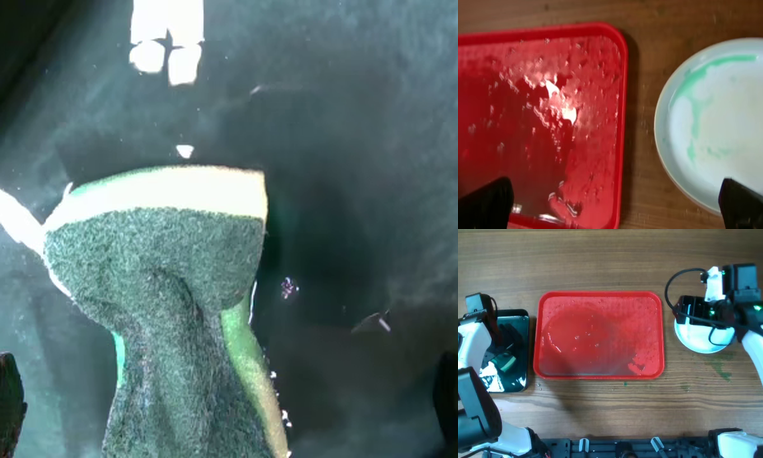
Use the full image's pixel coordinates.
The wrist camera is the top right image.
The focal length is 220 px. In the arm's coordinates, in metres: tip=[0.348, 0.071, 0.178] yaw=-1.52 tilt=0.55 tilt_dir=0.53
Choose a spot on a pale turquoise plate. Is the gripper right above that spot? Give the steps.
Pale turquoise plate: at (751, 122)
Going straight down, the gripper lands at: (655, 145)
Gap right in the picture: about 0.104 m
Gap up in the picture: about 0.027 m
Picture right, in the arm's axes = (cos(yaw), sin(yaw)) = (cos(-1.52), sin(-1.52)) = (0.051, -0.999)
Picture up, in the arm's axes = (-sin(yaw), cos(yaw)) = (0.999, 0.051)
Move = gap right * picture right + gap up * picture up = 0.104 * (0.051, -0.999) + 0.027 * (0.999, 0.051) = (0.032, -0.103) m
Goal = tip + move = (0.348, 0.071) + (0.032, -0.103) = (0.380, -0.032) m
Distance to move = sqrt(0.032^2 + (-0.103)^2) = 0.108 m
Lined up (within 0.02 m)? 0.108 >= 0.02, so no
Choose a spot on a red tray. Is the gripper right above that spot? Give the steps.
Red tray: at (519, 116)
Going straight down, the gripper lands at: (655, 145)
Gap right in the picture: about -0.212 m
Gap up in the picture: about 0.035 m
Picture right, in the arm's axes = (cos(yaw), sin(yaw)) = (cos(-1.52), sin(-1.52)) = (0.051, -0.999)
Picture up, in the arm's axes = (-sin(yaw), cos(yaw)) = (0.999, 0.051)
Move = gap right * picture right + gap up * picture up = -0.212 * (0.051, -0.999) + 0.035 * (0.999, 0.051) = (0.024, 0.214) m
Goal = tip + move = (0.348, 0.071) + (0.024, 0.214) = (0.372, 0.285) m
Distance to move = sqrt(0.024^2 + 0.214^2) = 0.215 m
Lined up (within 0.02 m)? 0.215 >= 0.02, so no
